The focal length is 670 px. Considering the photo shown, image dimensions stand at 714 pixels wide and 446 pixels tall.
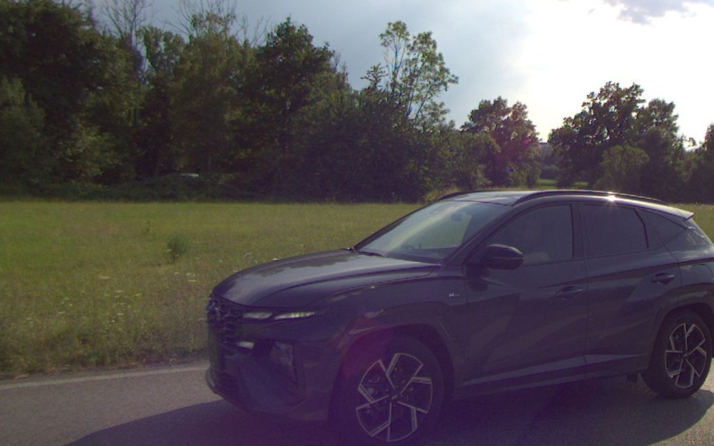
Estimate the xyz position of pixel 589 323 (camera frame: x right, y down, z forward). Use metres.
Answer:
(1.71, 0.71, 4.74)

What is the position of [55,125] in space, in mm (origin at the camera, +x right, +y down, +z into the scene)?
(-19093, -6113, 47440)

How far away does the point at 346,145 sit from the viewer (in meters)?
48.4

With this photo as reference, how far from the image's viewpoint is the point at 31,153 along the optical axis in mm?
47330

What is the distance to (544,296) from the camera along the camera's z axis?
458 centimetres

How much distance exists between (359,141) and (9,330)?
42.3m

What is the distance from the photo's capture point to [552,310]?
14.9 ft

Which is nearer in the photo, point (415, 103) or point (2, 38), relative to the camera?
point (2, 38)

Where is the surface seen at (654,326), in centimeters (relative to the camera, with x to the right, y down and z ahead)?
(243, 82, 518)

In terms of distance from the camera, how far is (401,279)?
462 cm

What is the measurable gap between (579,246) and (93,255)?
34.4 feet

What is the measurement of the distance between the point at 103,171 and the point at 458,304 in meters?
56.2

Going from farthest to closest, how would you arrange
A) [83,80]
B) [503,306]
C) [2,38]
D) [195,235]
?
[83,80], [2,38], [195,235], [503,306]

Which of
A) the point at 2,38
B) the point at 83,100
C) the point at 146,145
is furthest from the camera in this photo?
the point at 146,145

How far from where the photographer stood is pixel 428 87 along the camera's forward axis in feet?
178

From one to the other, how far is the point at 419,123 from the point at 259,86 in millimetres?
12095

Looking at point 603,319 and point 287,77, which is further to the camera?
point 287,77

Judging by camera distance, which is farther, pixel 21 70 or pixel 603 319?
pixel 21 70

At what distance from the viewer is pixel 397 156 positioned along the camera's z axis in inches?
2014

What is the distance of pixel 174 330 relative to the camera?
7476 millimetres

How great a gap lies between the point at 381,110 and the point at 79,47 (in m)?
20.6

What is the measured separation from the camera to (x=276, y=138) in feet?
170

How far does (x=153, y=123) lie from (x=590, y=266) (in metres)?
60.3
